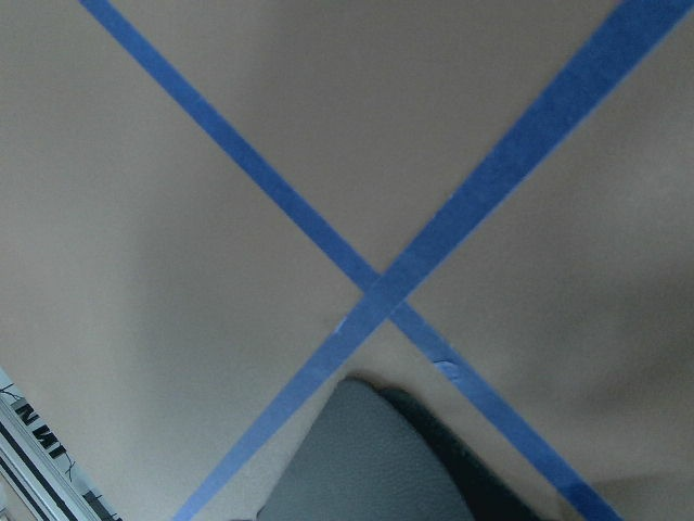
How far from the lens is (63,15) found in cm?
18.8

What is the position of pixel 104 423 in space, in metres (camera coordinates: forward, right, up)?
(0.350, -0.170, -0.116)

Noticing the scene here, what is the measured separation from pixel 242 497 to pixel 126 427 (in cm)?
10.8

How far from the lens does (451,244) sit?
0.13 m

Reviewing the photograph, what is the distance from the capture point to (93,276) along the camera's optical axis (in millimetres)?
264

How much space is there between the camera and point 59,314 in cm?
31.5

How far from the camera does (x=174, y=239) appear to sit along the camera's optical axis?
0.676ft

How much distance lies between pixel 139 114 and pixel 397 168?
0.11 metres

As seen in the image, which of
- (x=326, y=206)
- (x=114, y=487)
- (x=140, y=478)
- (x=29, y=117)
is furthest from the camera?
(x=114, y=487)

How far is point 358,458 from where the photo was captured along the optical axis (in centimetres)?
18.4

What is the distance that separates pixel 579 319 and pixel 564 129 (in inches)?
1.78

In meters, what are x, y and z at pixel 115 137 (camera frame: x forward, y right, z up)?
(0.201, -0.093, 0.049)

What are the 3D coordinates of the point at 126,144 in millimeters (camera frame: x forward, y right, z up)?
(198, -88, 45)

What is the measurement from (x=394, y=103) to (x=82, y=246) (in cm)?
20.0

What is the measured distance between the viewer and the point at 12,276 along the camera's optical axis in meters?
0.34

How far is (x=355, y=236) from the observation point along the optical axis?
149 mm

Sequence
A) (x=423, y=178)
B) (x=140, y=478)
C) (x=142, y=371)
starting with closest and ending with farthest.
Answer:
(x=423, y=178) → (x=142, y=371) → (x=140, y=478)

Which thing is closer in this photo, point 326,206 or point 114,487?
point 326,206

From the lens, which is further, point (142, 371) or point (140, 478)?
point (140, 478)

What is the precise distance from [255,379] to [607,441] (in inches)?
5.37

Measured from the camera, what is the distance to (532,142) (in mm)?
109

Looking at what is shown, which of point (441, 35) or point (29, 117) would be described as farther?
point (29, 117)

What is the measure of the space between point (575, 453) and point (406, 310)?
5.9 centimetres
